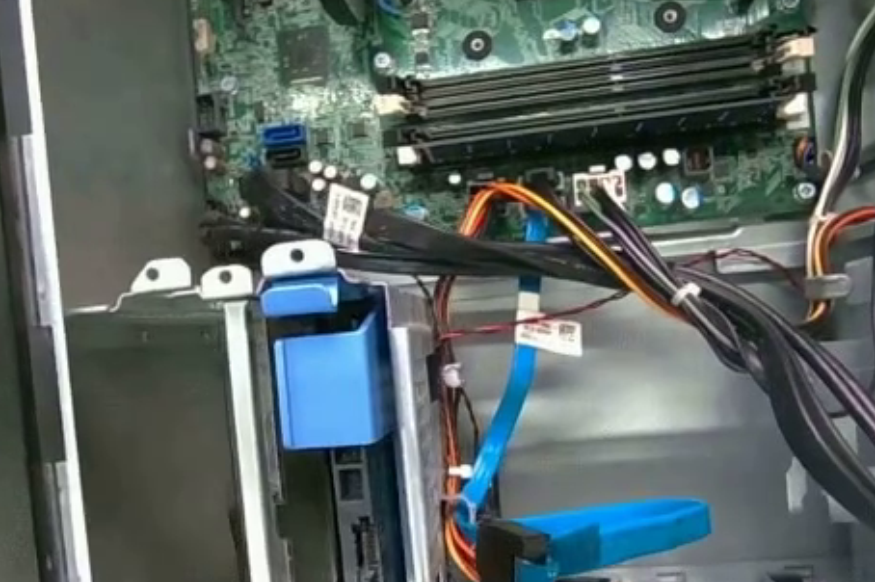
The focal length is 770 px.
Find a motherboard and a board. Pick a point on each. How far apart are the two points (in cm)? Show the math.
Motherboard: at (413, 41), depth ~ 31.2 cm
Board: at (276, 60), depth ~ 32.0 cm
Offset in the image plane ~ 5.7 cm
Depth offset = 32.0 - 31.2 = 0.8 cm
Straight-line distance = sqrt(offset in the image plane**2 + depth offset**2) = sqrt(5.7**2 + 0.8**2) = 5.8 cm
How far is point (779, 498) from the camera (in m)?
0.31
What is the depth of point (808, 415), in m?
0.20
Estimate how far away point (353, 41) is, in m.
0.32
